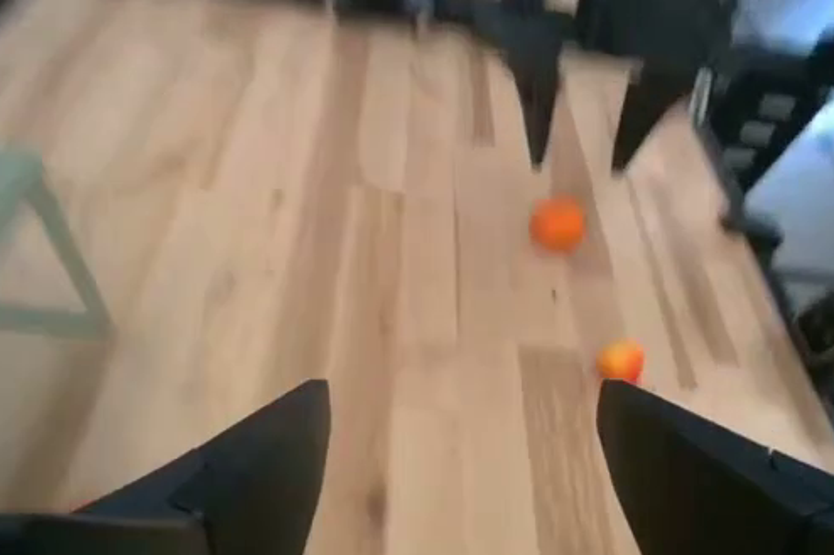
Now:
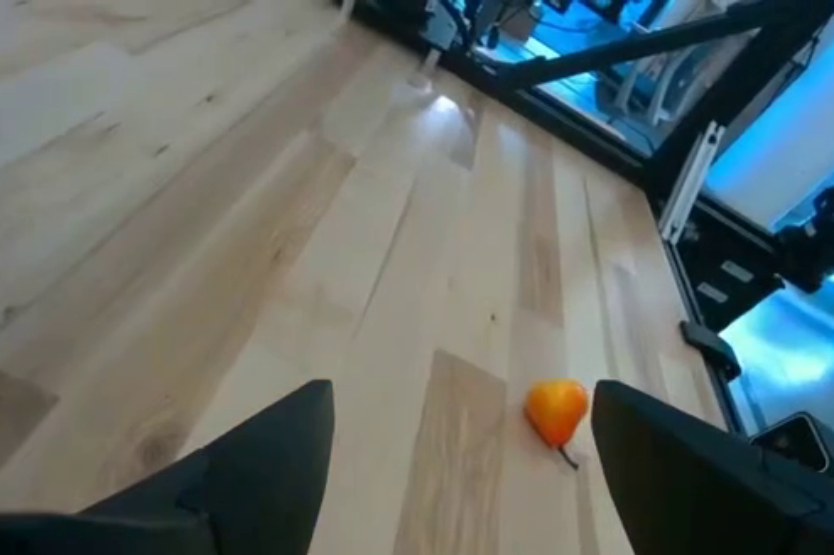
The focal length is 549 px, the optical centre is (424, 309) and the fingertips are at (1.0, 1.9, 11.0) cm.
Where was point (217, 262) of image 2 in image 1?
[349, 356]
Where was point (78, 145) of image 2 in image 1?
[221, 298]
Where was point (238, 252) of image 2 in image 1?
[358, 339]
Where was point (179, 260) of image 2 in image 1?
[326, 367]
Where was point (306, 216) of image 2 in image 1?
[388, 280]
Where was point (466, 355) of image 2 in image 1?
[541, 340]
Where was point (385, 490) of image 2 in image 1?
[517, 477]
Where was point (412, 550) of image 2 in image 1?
[546, 512]
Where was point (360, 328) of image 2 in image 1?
[460, 358]
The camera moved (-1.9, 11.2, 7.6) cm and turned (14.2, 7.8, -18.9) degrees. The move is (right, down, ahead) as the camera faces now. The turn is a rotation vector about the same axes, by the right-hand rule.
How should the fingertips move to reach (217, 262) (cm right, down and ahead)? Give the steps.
Match in image 1: (349, 356)
Lens distortion: small
Corrected for the turn = (349, 356) rotated by (-14.2, -7.8, 18.9) degrees = (231, 458)
Shift in y = 458 - 262 = 196 px
Pixels from centre = 458 - 309 = 149 px
Depth = (focal length · move down - pixels from centre · move ahead) / shift = (549 · 11.2 - 149 · 7.6) / 196 = (6148.8 - 1132.4) / 196 = 5016.4 / 196 = 25.6 cm
Right of the camera = (x - centre x) · depth / focal length = (217 - 424) · 25.6 / 549 = -9.7 cm
Down from the camera = (y - centre y) · depth / focal length = (262 - 309) · 25.6 / 549 = -2.2 cm
From the fingertips = (right, down, depth) - fingertips = (-9.7, -2.2, 25.6) - (1.0, 1.9, 11.0) = (-10.7, -4.1, 14.6) cm
Between the fingers? no
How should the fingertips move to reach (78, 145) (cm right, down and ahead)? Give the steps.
Match in image 1: (221, 298)
Lens distortion: small
Corrected for the turn = (221, 298) rotated by (-14.2, -7.8, 18.9) degrees = (122, 353)
Shift in y = 353 - 145 = 208 px
Pixels from centre = 353 - 309 = 44 px
Depth = (focal length · move down - pixels from centre · move ahead) / shift = (549 · 11.2 - 44 · 7.6) / 208 = (6148.8 - 334.4) / 208 = 5814.4 / 208 = 28.0 cm
Right of the camera ≈ -17.9 cm
Down from the camera ≈ -8.5 cm
From the fingertips = (right, down, depth) - fingertips = (-17.9, -8.5, 28.0) - (1.0, 1.9, 11.0) = (-18.9, -10.4, 17.0) cm
Between the fingers? no
